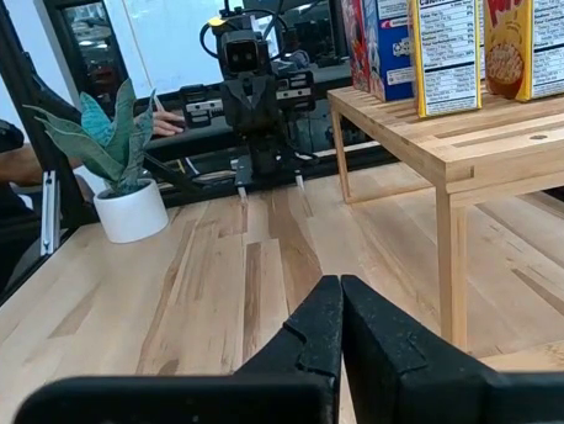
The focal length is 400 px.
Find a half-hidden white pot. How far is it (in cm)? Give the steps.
Location: (132, 215)
Opposite edges: (126, 195), (140, 238)
Apparent size = √((140 − 126)² + (238 − 195)²) = 45 px
True size ≈ 7.1 cm
Distance from the camera = focal length × true size ÷ apparent size = 400 × 7.1 ÷ 45 = 63.1 cm
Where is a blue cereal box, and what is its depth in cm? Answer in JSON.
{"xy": [392, 74], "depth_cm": 38.1}
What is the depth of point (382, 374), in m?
0.066
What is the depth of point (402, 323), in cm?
7.6
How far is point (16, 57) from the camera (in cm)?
61.5
